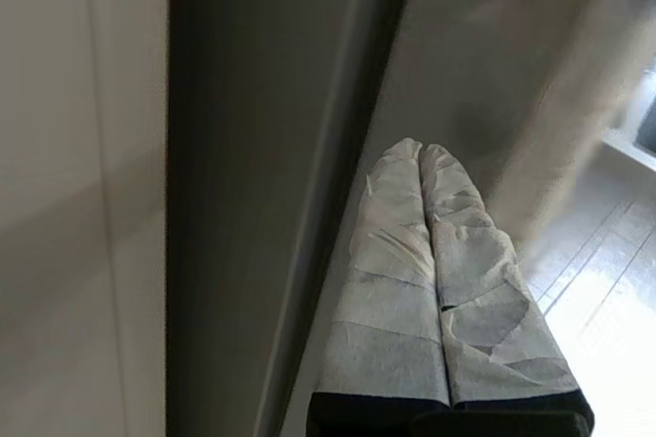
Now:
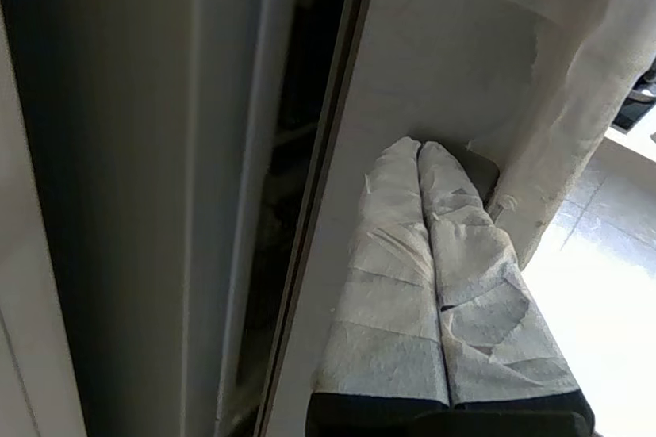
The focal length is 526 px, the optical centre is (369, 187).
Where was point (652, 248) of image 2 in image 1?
out of view
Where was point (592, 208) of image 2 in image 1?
[648, 248]
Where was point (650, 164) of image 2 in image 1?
out of view
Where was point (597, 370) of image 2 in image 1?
[645, 419]
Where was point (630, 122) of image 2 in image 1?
out of view
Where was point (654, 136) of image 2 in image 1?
out of view
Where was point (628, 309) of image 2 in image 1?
out of view
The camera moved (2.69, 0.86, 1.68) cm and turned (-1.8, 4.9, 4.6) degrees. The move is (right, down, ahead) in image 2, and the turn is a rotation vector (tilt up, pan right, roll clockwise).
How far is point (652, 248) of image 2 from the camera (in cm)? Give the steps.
In image 1: out of view, so can't triangulate
Estimated depth ≈ 184.0 cm
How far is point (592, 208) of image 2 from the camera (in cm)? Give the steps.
In image 1: (648, 248)
Lens distortion: small
Corrected for the turn = (648, 248) rotated by (1.8, -4.9, -4.6) degrees = (595, 209)
Disparity in x = 595 - 592 = 3 px, too small to triangulate
Estimated depth ≈ 198.6 cm
